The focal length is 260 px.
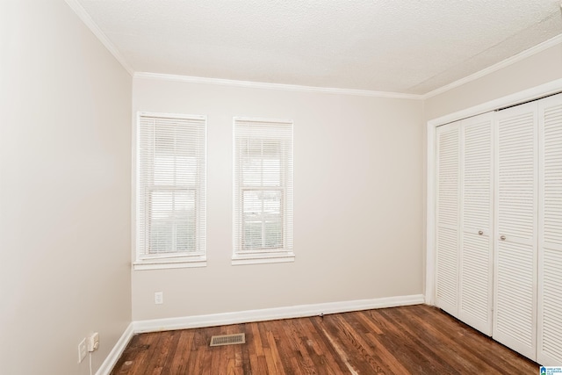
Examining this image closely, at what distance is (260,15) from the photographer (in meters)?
1.79

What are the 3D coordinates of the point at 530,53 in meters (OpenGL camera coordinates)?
(2.12, 1.14, -2.25)

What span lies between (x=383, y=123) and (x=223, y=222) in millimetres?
2292

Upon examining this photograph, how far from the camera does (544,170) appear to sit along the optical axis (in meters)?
2.18

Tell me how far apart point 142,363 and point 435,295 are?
3.27m

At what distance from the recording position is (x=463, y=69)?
2645 mm

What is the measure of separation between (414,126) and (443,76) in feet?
2.29

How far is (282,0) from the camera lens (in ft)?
5.38

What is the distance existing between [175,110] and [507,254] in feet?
11.6

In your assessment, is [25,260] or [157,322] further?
[157,322]

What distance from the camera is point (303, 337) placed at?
263 centimetres

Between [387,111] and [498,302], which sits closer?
[498,302]

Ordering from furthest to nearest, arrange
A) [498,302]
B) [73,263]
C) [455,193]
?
[455,193] → [498,302] → [73,263]

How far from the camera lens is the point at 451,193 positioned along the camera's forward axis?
10.0 ft

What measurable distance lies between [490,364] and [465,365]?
21 cm

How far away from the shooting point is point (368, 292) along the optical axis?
3.27 metres

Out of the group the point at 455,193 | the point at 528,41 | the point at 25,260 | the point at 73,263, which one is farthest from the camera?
the point at 455,193

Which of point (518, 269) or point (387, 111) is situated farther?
point (387, 111)

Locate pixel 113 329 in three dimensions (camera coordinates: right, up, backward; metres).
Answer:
(-1.42, -1.21, -2.26)

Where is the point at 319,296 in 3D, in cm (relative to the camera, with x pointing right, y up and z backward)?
(45, -129, -313)

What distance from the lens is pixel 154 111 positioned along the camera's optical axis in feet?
9.00

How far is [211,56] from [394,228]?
9.33 feet

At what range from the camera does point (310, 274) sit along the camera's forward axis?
122 inches
